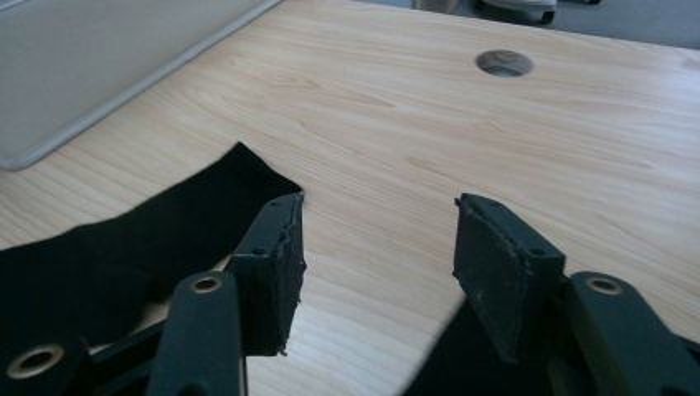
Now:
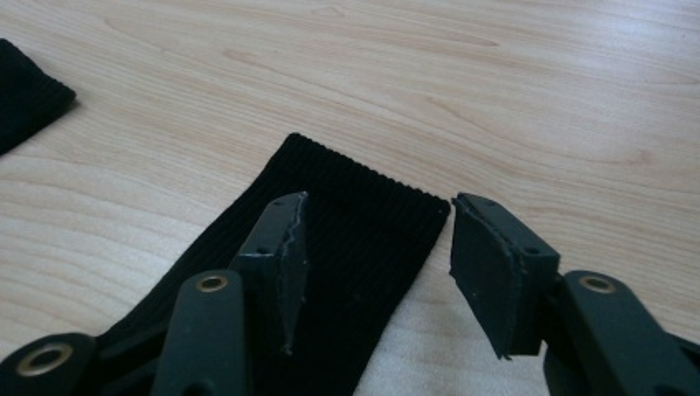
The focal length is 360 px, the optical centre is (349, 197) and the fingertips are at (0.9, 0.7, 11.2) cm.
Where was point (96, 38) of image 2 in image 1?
[298, 139]
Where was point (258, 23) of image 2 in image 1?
[429, 134]
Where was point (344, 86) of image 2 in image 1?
[520, 198]
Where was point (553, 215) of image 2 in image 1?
out of view
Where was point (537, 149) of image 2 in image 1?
out of view
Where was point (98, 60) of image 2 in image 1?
[305, 159]
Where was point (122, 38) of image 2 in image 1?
[319, 141]
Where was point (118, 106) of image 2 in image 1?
[332, 203]
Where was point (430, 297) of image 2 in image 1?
out of view
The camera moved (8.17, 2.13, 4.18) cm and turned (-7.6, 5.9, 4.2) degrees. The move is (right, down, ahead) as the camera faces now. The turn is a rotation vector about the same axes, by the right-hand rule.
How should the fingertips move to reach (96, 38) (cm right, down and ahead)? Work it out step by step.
In image 1: (298, 139)
Lens distortion: small
With the camera's turn undone = (298, 139) rotated by (7.6, -5.9, -4.2) degrees = (251, 92)
Shift in x = 251 - 96 = 155 px
Pixels from centre = 251 - 349 = -98 px
Depth = (focal length * move right - pixels from centre * move ahead) / shift = (360 * 8.17 - (-98) * 4.18) / 155 = (2941.2 - (-409.64)) / 155 = 3350.84 / 155 = 21.6 cm
Right of the camera = (x - centre x) * depth / focal length = (96 - 349) * 21.6 / 360 = -15.2 cm
Down from the camera = (y - centre y) * depth / focal length = (38 - 197) * 21.6 / 360 = -9.5 cm
Offset = (right, down, depth) - fingertips = (-15.2, -9.5, 21.6) - (0.9, 0.7, 11.2) = (-16.1, -10.2, 10.4) cm
Would the fingertips close on that exact spot? no
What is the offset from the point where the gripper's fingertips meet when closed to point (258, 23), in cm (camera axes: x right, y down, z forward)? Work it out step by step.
In image 1: (429, 134)
Lens distortion: small
With the camera's turn undone = (429, 134) rotated by (7.6, -5.9, -4.2) degrees = (386, 80)
Shift in x = 386 - 258 = 128 px
Pixels from centre = 386 - 349 = 37 px
Depth = (focal length * move right - pixels from centre * move ahead) / shift = (360 * 8.17 - 37 * 4.18) / 128 = (2941.2 - 154.66) / 128 = 2786.54 / 128 = 21.8 cm
Right of the camera = (x - centre x) * depth / focal length = (258 - 349) * 21.8 / 360 = -5.5 cm
Down from the camera = (y - centre y) * depth / focal length = (23 - 197) * 21.8 / 360 = -10.5 cm
Offset = (right, down, depth) - fingertips = (-5.5, -10.5, 21.8) - (0.9, 0.7, 11.2) = (-6.4, -11.2, 10.6) cm
Would the fingertips close on that exact spot? no
